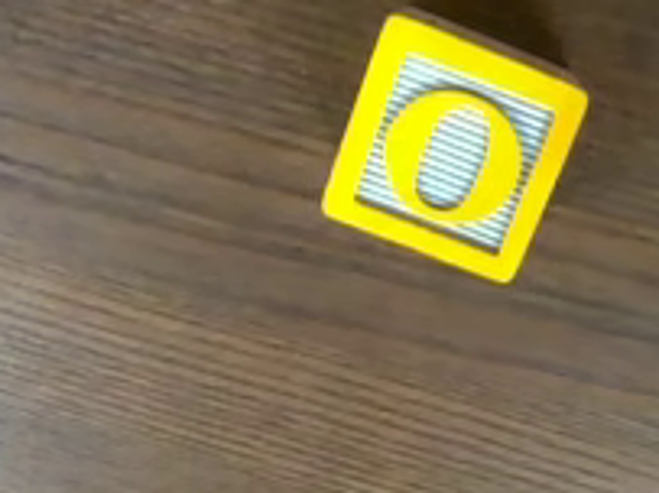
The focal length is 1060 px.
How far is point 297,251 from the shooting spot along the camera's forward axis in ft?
0.62

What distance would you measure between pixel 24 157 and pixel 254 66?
0.144ft

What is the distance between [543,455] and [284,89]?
81mm

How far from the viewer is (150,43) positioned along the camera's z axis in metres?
0.18

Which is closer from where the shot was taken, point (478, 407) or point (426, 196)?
point (426, 196)

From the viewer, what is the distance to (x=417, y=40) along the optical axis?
0.15 m

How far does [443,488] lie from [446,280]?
0.04 meters

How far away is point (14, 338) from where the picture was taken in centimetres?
20.1

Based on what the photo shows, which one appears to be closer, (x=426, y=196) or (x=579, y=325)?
(x=426, y=196)

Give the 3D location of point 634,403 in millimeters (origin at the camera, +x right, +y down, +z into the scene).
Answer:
(56, 29, 186)

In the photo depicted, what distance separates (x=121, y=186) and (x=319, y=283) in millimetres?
38

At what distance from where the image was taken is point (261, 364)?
19.5 cm

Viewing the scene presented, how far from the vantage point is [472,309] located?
186 mm

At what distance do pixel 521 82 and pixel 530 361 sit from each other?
2.39 inches

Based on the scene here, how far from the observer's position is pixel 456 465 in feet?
0.64

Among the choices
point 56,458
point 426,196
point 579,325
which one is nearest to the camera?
point 426,196

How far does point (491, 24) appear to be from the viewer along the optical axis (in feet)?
0.57

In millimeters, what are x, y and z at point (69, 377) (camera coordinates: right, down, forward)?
(-47, 25, 201)

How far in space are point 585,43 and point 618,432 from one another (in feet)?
0.23

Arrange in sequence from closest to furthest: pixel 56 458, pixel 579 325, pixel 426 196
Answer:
pixel 426 196, pixel 579 325, pixel 56 458

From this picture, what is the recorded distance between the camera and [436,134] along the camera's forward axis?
0.490 feet

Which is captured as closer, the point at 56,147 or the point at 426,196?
the point at 426,196

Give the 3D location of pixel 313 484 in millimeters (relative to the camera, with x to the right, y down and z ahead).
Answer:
(-3, 45, 199)
